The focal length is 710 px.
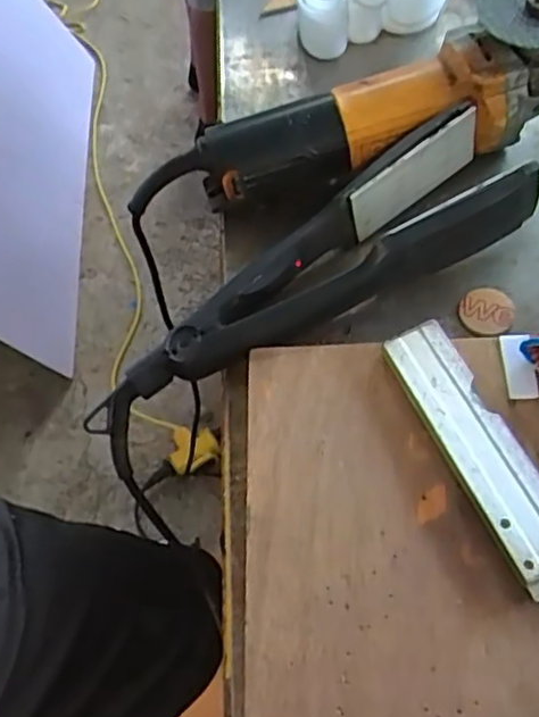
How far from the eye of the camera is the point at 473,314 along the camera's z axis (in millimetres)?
434

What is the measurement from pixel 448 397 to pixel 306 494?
9.2 cm

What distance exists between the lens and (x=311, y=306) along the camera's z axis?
1.376ft

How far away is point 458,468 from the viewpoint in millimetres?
360

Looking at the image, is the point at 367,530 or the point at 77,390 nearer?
the point at 367,530

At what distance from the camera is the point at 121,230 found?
1.468 metres

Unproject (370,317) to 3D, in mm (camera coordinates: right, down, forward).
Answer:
(64, -26, 446)

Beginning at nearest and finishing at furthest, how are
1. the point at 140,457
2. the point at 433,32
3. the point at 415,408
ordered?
1. the point at 415,408
2. the point at 433,32
3. the point at 140,457

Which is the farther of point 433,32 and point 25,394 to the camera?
point 25,394

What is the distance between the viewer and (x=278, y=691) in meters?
0.330

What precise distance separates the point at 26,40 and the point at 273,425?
1.422 metres

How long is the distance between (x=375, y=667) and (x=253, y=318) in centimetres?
19.6

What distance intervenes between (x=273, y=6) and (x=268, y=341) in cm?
35.4

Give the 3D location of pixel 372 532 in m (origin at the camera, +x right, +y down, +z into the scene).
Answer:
(0.052, 0.087, 0.358)

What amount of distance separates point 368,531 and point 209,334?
0.480ft

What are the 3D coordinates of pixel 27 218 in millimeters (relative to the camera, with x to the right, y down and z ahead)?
(-488, -283, 1437)

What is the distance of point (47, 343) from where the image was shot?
136.6 centimetres

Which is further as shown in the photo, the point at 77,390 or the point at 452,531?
the point at 77,390

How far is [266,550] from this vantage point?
0.361 meters

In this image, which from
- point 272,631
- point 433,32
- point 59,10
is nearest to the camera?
point 272,631

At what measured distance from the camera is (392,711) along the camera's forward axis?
322mm

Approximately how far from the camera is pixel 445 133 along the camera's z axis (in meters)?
0.435

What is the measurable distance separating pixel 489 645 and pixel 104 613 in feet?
0.807
